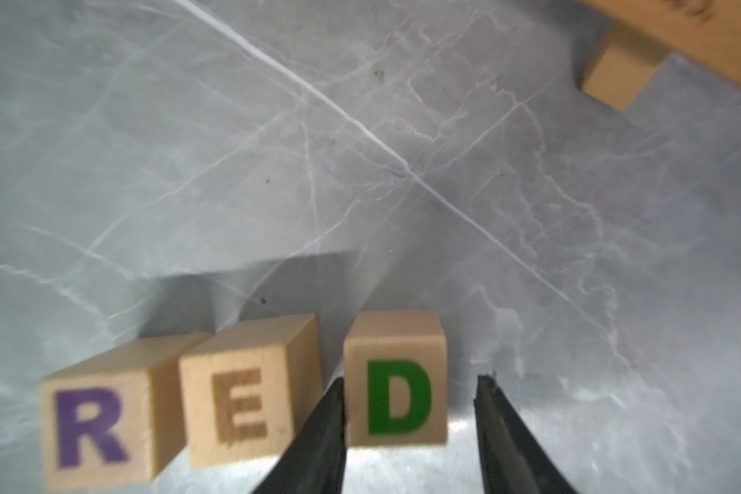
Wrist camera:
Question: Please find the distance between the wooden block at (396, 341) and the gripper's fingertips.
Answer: 1.0 in

